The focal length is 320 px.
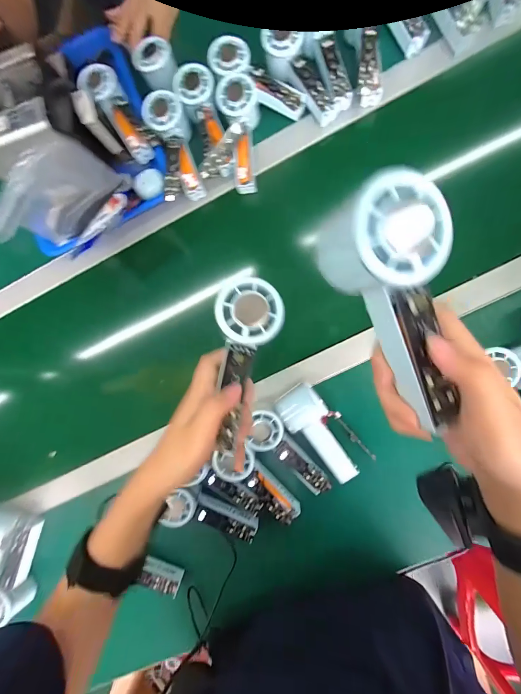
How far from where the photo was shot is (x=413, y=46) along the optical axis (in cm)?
45.7

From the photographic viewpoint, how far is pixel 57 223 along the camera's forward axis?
0.518 m

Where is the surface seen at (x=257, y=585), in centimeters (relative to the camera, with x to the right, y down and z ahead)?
(-0.4, 34.0, 45.1)

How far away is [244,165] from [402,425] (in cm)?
44.1

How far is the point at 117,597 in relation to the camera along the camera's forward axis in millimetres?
260

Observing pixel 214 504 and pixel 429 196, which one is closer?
pixel 429 196

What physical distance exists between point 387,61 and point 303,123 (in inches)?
5.87

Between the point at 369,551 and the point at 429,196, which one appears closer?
the point at 429,196

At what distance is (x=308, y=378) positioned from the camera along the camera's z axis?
1.582ft

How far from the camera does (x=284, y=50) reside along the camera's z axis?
446 mm

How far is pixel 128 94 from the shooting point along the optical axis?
1.678 feet

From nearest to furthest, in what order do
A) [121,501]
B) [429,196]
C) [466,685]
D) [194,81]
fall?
[429,196]
[121,501]
[466,685]
[194,81]

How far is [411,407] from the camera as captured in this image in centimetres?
20.4

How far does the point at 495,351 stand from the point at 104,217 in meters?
0.537

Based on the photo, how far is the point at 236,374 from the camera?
27.0cm

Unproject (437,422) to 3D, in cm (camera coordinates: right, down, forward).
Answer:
(10.9, 4.6, 19.4)

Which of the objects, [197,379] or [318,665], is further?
[318,665]

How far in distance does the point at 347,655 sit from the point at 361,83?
0.755m

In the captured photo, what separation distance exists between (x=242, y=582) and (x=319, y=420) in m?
0.258

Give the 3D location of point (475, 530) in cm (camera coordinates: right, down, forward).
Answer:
(16.2, 13.9, 23.9)

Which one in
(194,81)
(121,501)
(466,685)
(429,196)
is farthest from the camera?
(194,81)

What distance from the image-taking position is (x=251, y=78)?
17.67 inches

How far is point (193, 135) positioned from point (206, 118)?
49 mm
